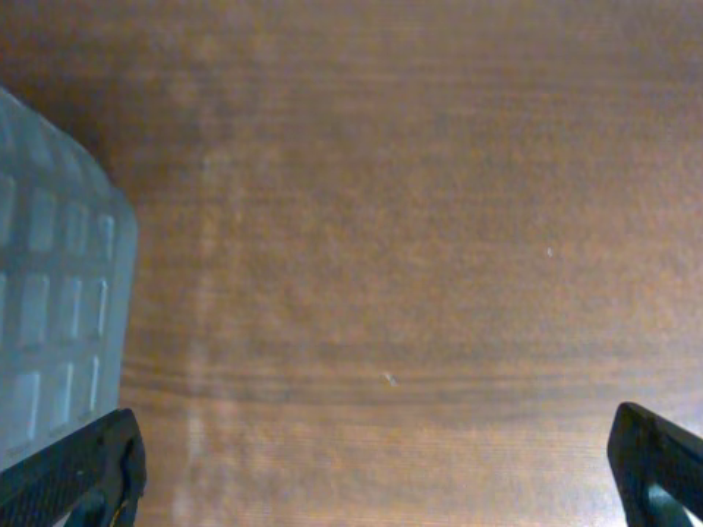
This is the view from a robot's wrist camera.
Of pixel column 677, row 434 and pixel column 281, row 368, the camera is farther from pixel column 281, row 368.
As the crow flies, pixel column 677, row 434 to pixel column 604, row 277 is 20.0 cm.
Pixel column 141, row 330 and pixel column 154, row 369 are 2.4 cm apart.
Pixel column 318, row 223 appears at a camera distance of 27.6 cm.
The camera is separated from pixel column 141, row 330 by 28.1 cm.
